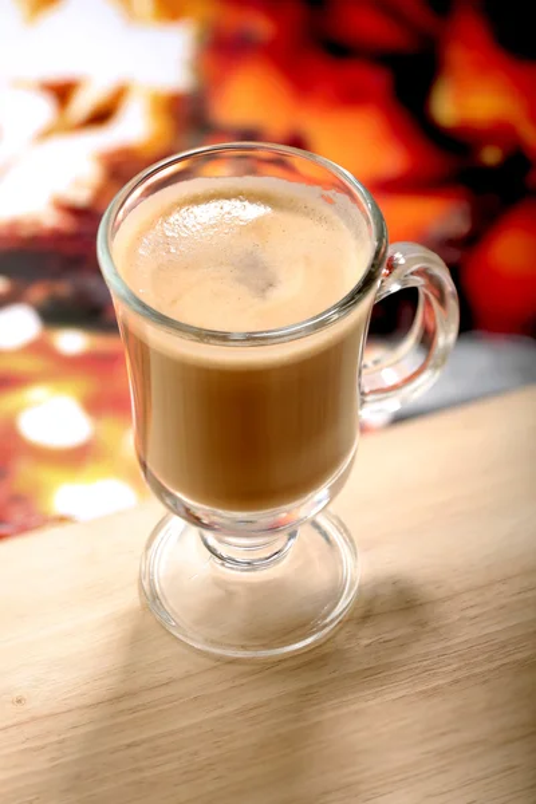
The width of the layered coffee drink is 6.5 centimeters.
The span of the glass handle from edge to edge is 2.7 centimeters.
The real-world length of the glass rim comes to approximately 7.5 centimeters.
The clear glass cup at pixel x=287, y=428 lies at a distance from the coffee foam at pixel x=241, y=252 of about 5.0 centimeters.
